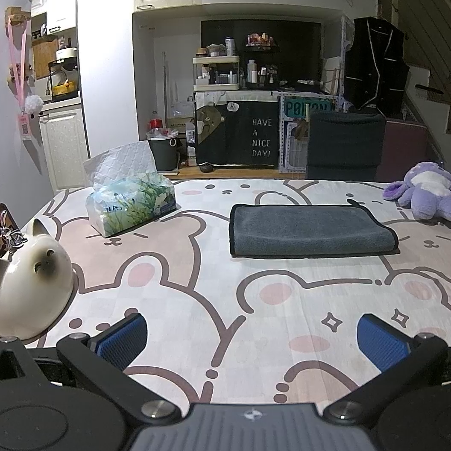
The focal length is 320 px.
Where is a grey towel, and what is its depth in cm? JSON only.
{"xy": [261, 232], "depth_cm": 57.2}
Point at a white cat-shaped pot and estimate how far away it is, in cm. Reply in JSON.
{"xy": [23, 293], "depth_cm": 33.1}
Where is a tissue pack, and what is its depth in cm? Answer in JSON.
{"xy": [125, 203], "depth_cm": 57.5}
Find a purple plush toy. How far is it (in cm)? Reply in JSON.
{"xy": [429, 189], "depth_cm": 64.9}
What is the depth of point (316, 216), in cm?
64.1
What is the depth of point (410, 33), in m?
1.768
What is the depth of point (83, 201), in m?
0.723
